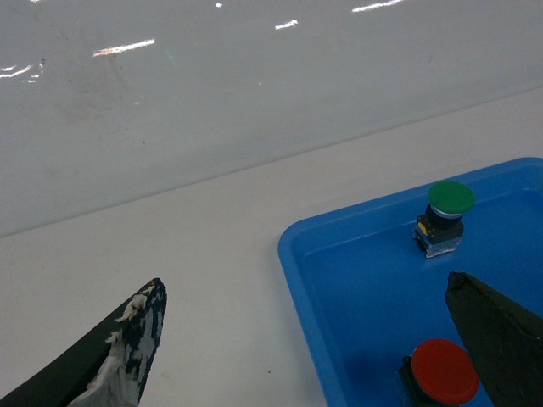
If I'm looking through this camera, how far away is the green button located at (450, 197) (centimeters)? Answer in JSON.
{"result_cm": 30.4}
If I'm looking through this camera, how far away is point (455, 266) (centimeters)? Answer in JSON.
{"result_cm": 33.9}
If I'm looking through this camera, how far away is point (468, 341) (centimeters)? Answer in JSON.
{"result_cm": 9.4}
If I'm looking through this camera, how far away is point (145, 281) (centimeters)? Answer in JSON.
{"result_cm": 37.8}
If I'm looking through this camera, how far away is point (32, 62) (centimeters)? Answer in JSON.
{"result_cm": 38.9}
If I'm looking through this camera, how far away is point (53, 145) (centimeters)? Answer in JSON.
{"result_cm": 43.9}
